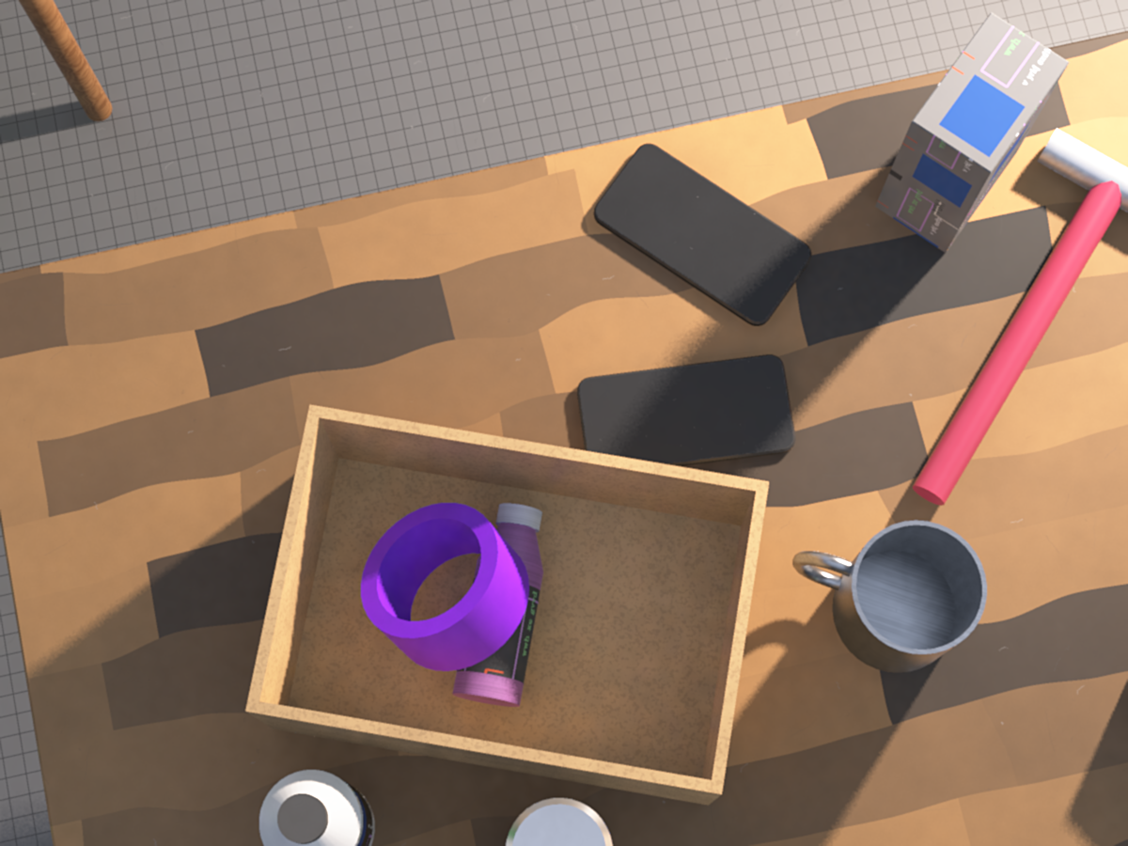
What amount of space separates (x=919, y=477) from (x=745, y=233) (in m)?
0.216

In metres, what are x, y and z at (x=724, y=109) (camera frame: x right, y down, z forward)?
(0.169, -0.331, 2.121)

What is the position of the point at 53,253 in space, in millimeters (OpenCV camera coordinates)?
(-530, -176, 2085)

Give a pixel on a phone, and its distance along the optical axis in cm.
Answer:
(702, 234), 144.4 cm

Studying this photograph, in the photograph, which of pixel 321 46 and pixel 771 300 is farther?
pixel 321 46

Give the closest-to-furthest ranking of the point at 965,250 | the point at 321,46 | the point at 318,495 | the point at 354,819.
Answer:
the point at 354,819 → the point at 318,495 → the point at 965,250 → the point at 321,46

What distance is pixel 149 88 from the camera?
6.983 ft

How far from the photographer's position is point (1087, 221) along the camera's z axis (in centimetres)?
142.8

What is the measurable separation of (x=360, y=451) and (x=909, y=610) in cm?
39.3

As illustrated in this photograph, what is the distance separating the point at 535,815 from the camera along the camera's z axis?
1.234 m

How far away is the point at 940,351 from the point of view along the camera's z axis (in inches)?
56.36

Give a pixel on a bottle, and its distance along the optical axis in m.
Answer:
(316,812), 1.224 m

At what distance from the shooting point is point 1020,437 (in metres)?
1.416

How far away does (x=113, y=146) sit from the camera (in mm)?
2113

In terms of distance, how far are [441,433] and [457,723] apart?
210 millimetres

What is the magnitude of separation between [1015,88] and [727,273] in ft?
0.807

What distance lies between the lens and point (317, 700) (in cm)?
137.0

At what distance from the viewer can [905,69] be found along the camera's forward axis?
2132 millimetres

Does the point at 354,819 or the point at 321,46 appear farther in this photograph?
the point at 321,46
